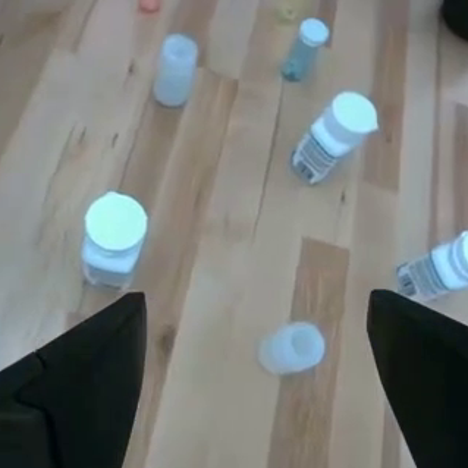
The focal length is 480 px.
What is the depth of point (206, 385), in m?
0.36
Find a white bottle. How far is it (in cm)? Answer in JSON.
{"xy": [348, 121], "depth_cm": 37.4}
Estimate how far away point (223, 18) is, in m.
0.50
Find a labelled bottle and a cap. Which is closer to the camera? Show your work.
Labelled bottle: pixel (313, 33), depth ≈ 43.2 cm
Cap: pixel (116, 217), depth ≈ 30.1 cm
Comparison: 30.1 < 43.2
Closer: cap
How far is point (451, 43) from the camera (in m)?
0.56
